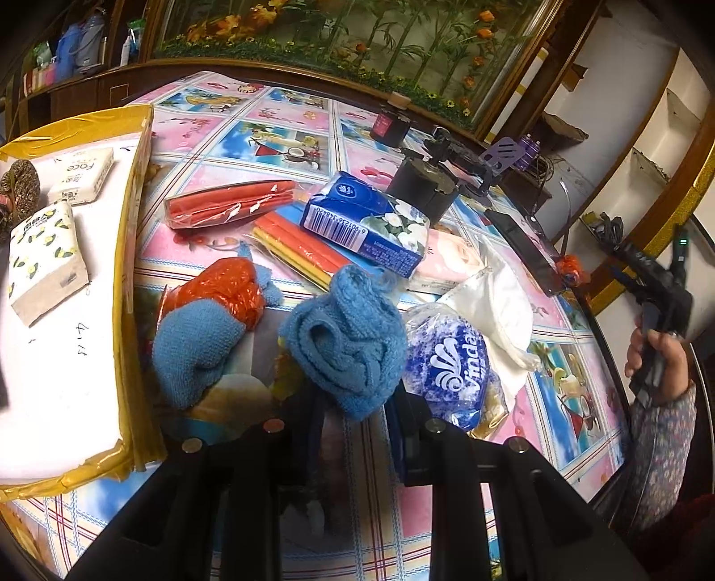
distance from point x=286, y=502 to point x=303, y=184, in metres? ~0.239 metres
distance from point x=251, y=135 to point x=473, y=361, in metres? ~0.323 metres
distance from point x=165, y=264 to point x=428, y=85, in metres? ~1.499 metres
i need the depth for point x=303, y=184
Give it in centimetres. The camera is 23.2 centimetres from point x=303, y=184.
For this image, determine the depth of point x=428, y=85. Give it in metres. About 1.050 metres from the camera.
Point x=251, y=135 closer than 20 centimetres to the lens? No.
